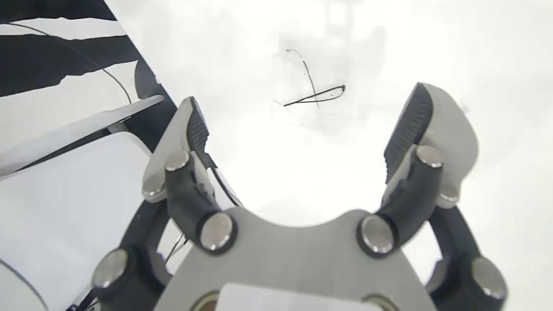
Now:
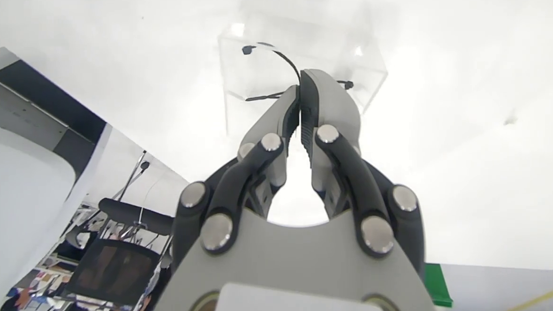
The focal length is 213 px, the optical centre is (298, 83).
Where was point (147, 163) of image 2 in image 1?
hidden
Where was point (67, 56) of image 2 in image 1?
[192, 83]
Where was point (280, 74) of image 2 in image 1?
[303, 83]
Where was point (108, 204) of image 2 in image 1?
hidden
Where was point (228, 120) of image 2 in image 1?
[272, 124]
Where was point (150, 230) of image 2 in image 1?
hidden
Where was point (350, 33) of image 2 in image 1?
[339, 52]
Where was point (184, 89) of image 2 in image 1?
[248, 100]
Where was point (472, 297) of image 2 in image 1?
out of view
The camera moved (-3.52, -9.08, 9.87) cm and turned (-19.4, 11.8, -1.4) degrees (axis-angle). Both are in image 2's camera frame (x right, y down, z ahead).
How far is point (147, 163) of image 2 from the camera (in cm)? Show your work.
Same point in image 1: hidden, so can't triangulate
Estimated depth ≈ 176.8 cm
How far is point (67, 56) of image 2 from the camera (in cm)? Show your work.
Same point in image 1: (192, 83)
Lens distortion: small
With the camera's turn undone = (192, 83) rotated by (19.4, -11.8, 1.4) degrees = (121, -2)
Shift in y = -2 - 56 = -58 px
Pixels from centre = -2 - 83 = -85 px
Depth = (focal length × move down - pixels from centre × move ahead) / shift = (213 × (-9.08) - (-85) × 9.87) / (-58) = (-1934.04 - (-838.95)) / (-58) = -1095.09 / (-58) = 18.9 cm
